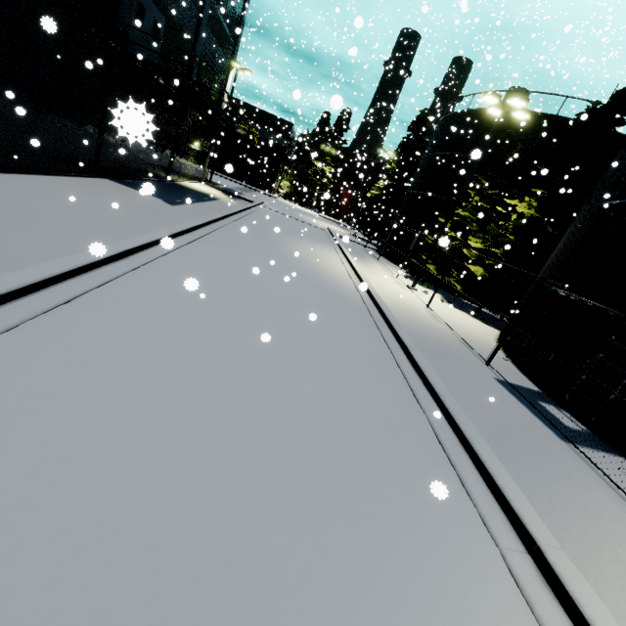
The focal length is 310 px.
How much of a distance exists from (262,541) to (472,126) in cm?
2752

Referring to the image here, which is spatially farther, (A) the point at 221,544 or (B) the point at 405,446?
(B) the point at 405,446

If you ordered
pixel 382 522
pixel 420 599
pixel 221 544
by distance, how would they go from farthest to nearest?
pixel 382 522
pixel 420 599
pixel 221 544

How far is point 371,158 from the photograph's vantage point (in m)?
51.3

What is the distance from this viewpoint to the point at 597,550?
453cm

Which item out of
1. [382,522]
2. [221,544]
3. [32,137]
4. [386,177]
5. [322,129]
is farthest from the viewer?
[322,129]

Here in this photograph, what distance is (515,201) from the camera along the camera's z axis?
57.0 ft

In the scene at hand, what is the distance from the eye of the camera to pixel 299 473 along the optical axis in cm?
368

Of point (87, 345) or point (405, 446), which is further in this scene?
point (405, 446)

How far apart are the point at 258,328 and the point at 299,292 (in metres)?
3.57

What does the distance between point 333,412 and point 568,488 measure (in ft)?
14.9

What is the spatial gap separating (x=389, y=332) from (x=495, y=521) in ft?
19.4

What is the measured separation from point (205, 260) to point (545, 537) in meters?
9.37

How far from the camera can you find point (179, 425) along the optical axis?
367cm

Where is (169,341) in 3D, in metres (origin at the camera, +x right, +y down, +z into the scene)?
(-2.34, 0.47, 5.10)

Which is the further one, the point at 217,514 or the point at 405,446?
the point at 405,446

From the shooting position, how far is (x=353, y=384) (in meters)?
6.05

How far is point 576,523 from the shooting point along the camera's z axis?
16.1ft

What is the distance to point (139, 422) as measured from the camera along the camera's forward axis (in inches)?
139

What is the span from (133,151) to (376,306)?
15.1 m

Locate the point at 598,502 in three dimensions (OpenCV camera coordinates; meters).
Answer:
(4.94, 3.28, 5.42)

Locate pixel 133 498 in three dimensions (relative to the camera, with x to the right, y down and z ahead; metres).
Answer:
(-1.60, 1.65, 2.79)

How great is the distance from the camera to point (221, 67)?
2423cm
